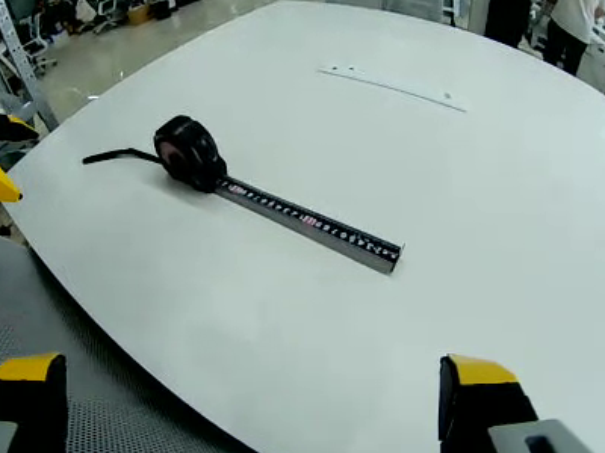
Query: Estimate how far from the lens the spot at pixel column 321, row 379 is.
Result: 25.1 cm
Query: Find the depth of the spot at pixel column 115, row 212.
Result: 36.5 cm
Query: For this image, determine the depth of the spot at pixel column 298, row 127.
Result: 46.4 cm
Query: Tell me which of the spot at pixel column 421, row 120 and the spot at pixel column 365, row 210 is more distant from the lens.
Result: the spot at pixel column 421, row 120
Query: What is the distance between the camera and the spot at pixel column 368, row 230?
Result: 34.7 cm
Query: How much distance separates the camera from the spot at pixel column 53, row 280?
Result: 31.9 cm
